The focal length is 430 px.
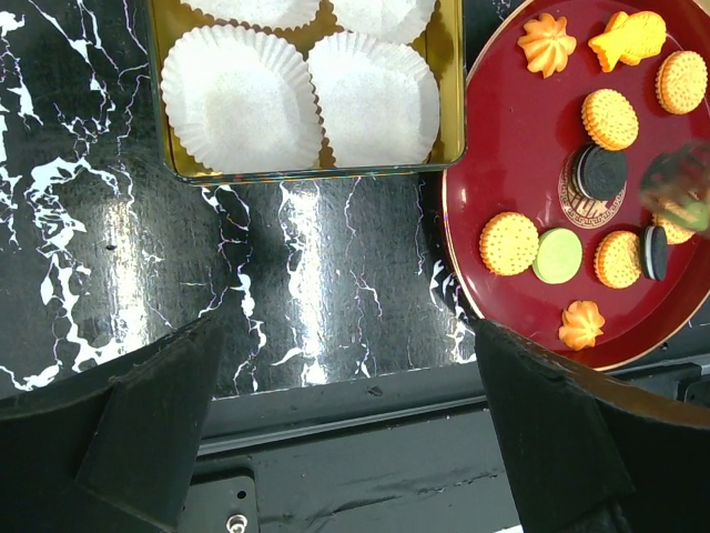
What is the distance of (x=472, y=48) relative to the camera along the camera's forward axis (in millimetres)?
306

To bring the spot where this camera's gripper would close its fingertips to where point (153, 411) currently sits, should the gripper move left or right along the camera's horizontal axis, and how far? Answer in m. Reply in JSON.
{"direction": "left", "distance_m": 0.044}

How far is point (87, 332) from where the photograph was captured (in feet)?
0.857

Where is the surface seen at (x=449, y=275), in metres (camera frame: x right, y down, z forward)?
(0.071, 0.004, 0.331)

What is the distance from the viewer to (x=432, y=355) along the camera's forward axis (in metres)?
0.337

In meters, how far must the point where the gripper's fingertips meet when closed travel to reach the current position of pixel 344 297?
0.159

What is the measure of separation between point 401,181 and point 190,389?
22.5 cm

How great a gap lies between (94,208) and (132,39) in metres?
0.099

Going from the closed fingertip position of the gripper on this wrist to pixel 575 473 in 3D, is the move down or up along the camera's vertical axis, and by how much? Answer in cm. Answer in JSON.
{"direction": "down", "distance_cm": 2.1}

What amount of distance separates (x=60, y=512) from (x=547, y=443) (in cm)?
9.5

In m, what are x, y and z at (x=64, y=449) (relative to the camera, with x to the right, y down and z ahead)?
(-0.045, 0.028, 0.066)

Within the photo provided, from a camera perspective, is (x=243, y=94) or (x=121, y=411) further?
(x=243, y=94)

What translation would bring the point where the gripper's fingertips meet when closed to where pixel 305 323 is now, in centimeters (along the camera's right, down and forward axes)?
(-3.4, 1.8, 15.3)

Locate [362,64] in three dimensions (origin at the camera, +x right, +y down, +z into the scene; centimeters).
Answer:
(0.4, -13.1, 27.4)

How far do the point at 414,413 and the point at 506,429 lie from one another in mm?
242

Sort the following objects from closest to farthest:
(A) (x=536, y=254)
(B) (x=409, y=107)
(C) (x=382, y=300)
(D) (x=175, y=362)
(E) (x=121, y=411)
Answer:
(E) (x=121, y=411) → (D) (x=175, y=362) → (B) (x=409, y=107) → (C) (x=382, y=300) → (A) (x=536, y=254)

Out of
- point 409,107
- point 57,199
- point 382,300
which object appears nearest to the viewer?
point 57,199

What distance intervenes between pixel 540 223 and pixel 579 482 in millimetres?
290

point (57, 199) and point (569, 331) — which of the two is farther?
point (569, 331)

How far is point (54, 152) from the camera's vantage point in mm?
242

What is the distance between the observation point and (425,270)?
1.063 feet

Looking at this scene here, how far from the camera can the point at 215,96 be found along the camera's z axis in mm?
254

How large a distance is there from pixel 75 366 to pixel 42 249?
2.89 inches

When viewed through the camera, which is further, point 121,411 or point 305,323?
point 305,323

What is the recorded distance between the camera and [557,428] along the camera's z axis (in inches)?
3.64

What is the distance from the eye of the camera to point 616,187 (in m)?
0.343

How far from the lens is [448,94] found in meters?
0.270
